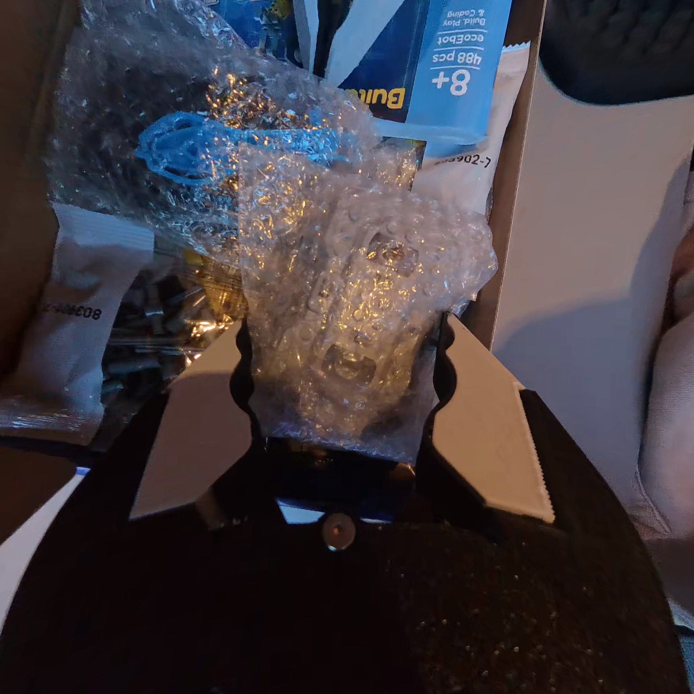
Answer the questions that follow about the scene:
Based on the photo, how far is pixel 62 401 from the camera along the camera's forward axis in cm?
13.4

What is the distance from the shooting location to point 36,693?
39mm

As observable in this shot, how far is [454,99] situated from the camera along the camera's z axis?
14.0 centimetres

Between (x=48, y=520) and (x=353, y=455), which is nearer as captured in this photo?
(x=353, y=455)

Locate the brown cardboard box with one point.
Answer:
[506, 263]

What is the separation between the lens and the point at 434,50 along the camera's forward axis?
14.1cm

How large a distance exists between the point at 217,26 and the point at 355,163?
0.08 metres

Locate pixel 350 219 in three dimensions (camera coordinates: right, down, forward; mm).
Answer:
(1, -53, 121)

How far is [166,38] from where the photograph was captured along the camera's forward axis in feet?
0.40

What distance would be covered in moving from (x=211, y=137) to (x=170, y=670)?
6.32 inches

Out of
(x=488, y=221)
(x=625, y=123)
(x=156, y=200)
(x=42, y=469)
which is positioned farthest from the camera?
(x=625, y=123)

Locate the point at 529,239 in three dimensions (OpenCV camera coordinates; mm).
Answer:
(127, -75, 203)

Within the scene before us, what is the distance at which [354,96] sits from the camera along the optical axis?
13.7 cm

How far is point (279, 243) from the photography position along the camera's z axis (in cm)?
12.4

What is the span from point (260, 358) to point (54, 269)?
0.12m

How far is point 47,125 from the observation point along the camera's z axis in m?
0.13

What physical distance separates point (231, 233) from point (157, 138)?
1.76 inches

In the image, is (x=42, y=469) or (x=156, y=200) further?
(x=156, y=200)
